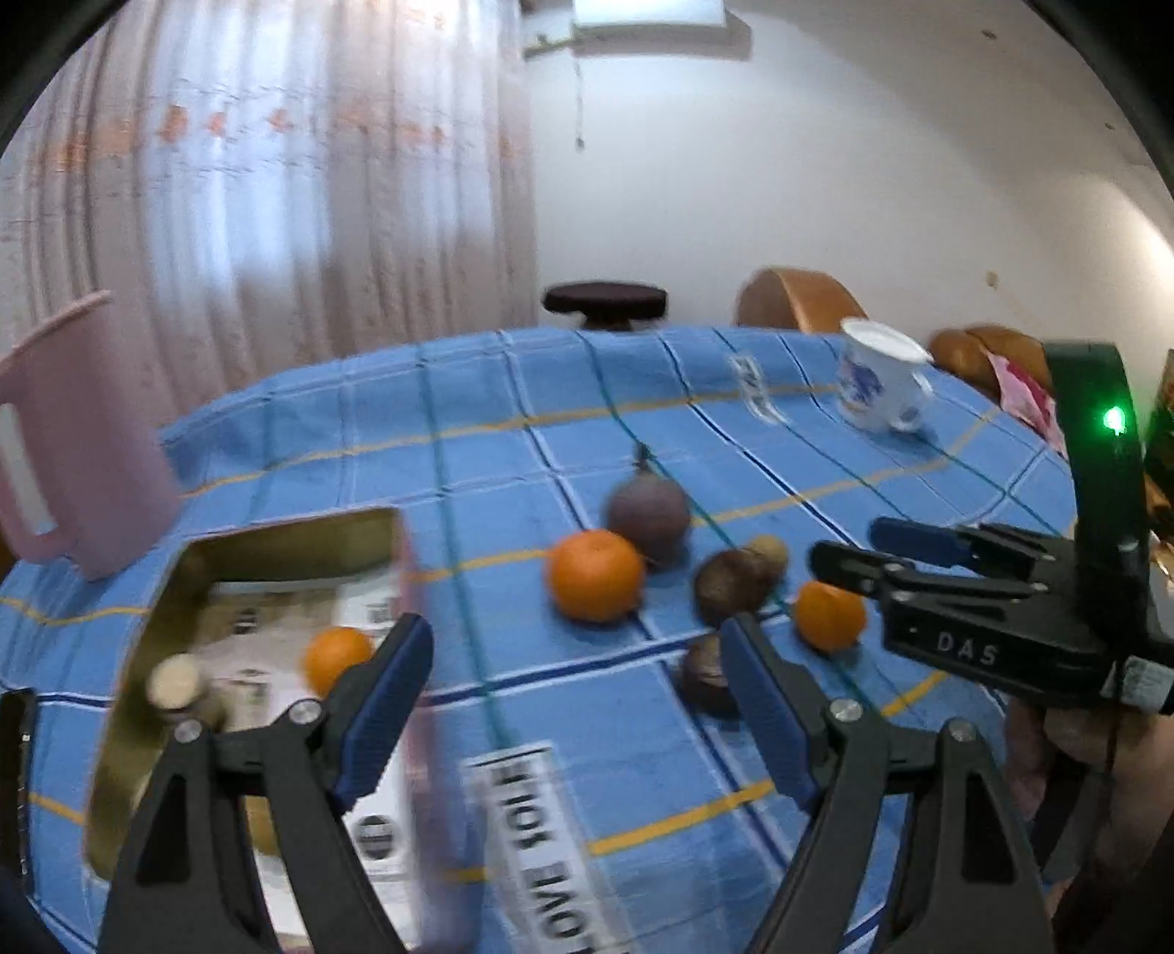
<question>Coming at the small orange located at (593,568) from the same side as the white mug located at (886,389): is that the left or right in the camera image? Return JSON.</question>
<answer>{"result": "right"}</answer>
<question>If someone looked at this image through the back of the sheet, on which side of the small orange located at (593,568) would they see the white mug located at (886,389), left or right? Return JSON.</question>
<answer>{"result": "left"}</answer>
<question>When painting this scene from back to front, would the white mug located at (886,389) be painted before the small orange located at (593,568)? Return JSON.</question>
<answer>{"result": "yes"}</answer>
